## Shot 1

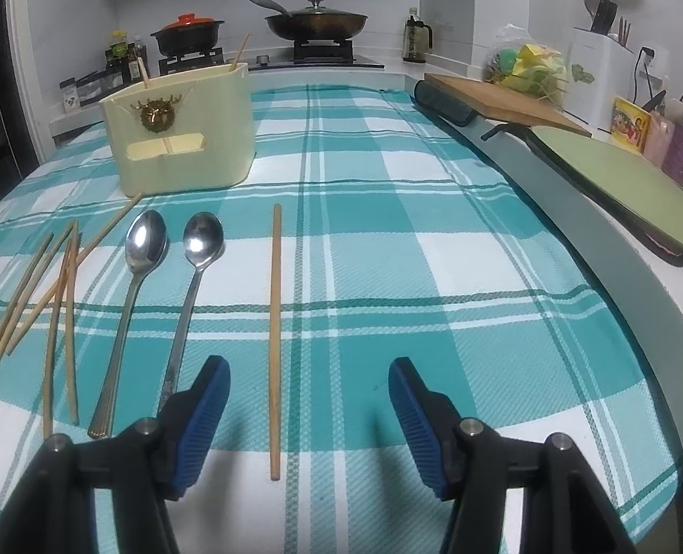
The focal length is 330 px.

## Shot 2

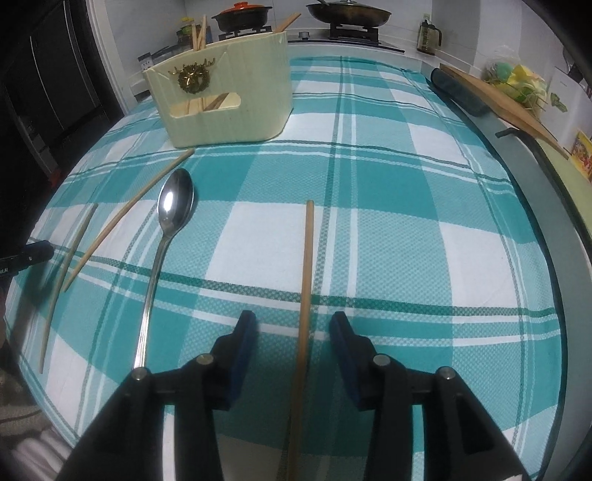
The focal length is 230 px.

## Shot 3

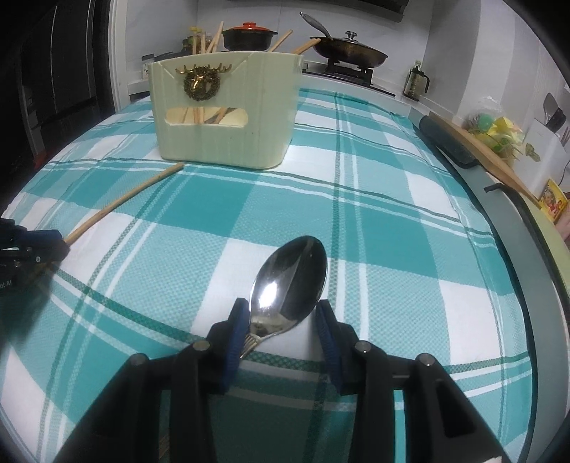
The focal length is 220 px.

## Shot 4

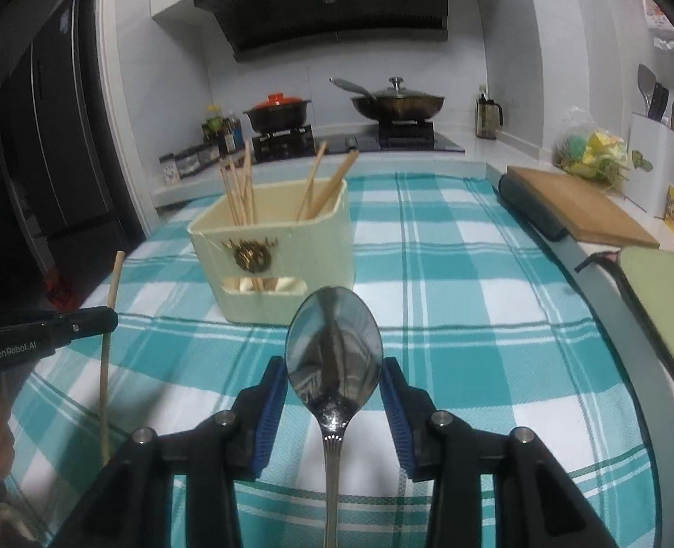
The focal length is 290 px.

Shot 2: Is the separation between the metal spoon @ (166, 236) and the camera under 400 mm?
yep
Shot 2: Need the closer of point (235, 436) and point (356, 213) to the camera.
The nearer one is point (235, 436).
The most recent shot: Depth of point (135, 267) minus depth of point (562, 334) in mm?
254 mm more distance.
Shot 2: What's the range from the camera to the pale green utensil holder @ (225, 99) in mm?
197 mm.
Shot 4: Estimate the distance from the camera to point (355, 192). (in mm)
It's 638 mm away.
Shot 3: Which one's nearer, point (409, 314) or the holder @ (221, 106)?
Looks like point (409, 314).
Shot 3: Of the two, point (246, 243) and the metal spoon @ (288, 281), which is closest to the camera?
The metal spoon @ (288, 281) is in front.
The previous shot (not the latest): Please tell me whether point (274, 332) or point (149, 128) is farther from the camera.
Point (149, 128) is further away.
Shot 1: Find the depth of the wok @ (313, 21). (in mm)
715 mm, roughly.
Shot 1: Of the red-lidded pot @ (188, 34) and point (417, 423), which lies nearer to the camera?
That would be point (417, 423).
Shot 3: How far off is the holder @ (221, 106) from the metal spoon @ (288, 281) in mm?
170 mm
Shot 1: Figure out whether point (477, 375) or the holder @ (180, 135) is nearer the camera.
Looks like point (477, 375).
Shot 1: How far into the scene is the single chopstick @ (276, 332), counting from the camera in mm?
It's 194 mm away.
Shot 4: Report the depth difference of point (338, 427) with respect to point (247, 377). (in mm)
Looks like -158 mm.
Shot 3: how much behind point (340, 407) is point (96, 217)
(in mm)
Depth difference is 60 mm.
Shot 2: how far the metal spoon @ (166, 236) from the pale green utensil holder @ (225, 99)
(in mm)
Around 159 mm.
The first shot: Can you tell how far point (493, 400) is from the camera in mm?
161 mm or so.
